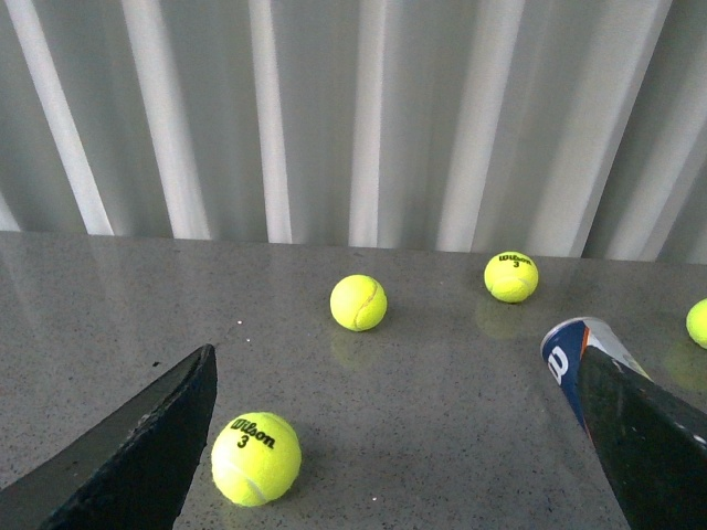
How far laterally do the gripper fingers have to travel to be aligned with the can at column 566, row 342?
Answer:
Right 7.7 inches
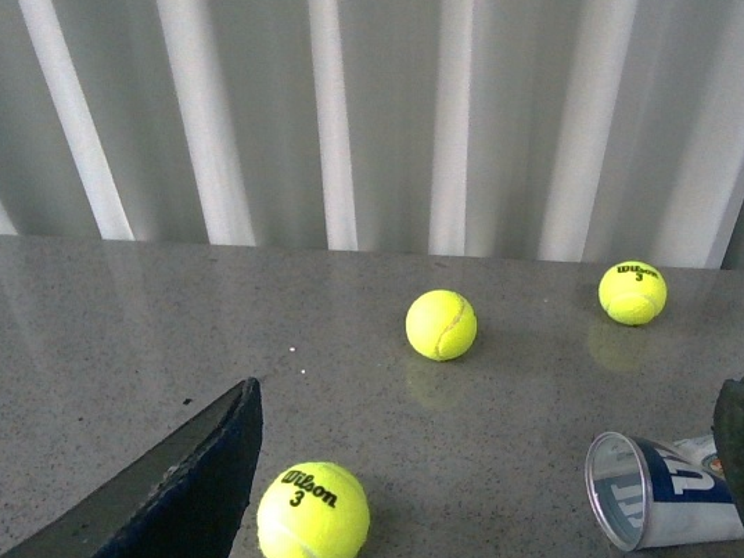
How far laterally do the gripper fingers have to travel to be aligned with the can at column 657, row 493?
Answer:
Right 4.8 inches
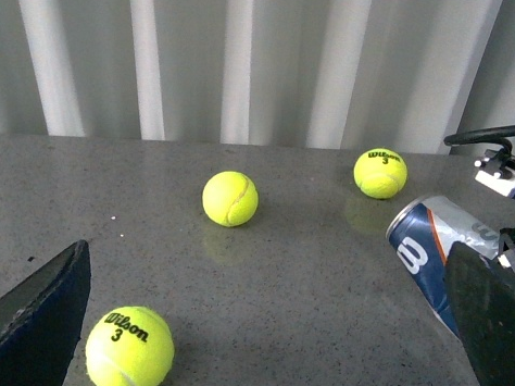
How far laterally do the gripper fingers have to travel to be aligned with the can at column 424, row 232?
Answer:
Right 6.3 inches
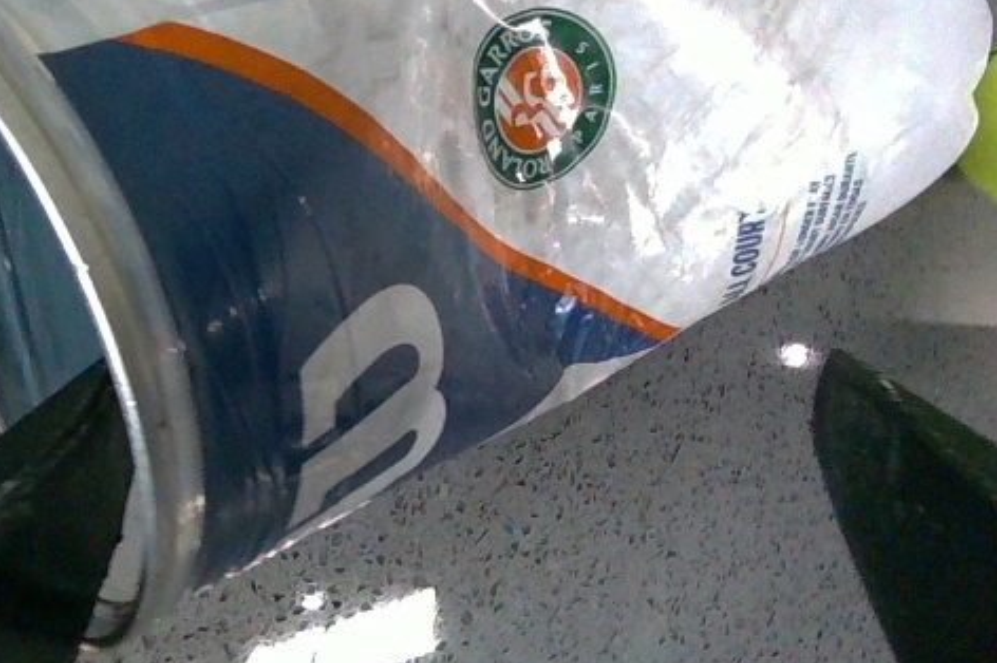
How far laterally do the gripper fingers have to travel to be aligned with the can at column 288, row 142?
Answer:
Left 0.8 inches
